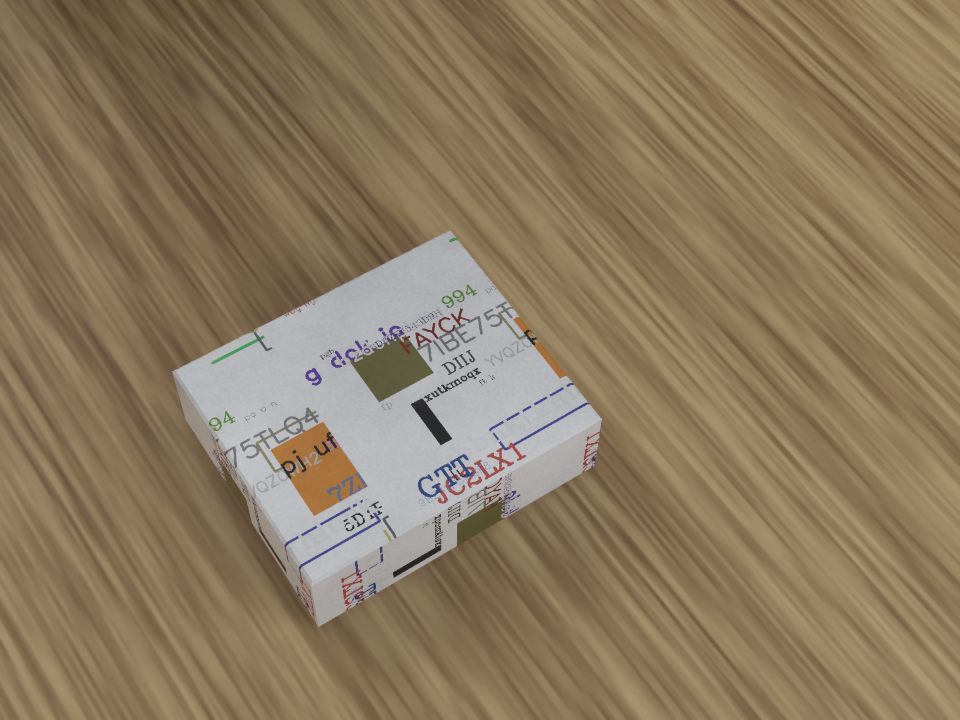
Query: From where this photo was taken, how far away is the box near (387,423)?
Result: ~0.399 m
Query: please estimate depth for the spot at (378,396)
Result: ~0.403 m
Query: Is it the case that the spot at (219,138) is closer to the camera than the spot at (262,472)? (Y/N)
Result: N
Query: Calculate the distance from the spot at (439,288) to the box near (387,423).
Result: ~0.044 m
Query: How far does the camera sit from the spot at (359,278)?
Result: ~0.423 m
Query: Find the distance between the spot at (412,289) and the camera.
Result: ~0.421 m
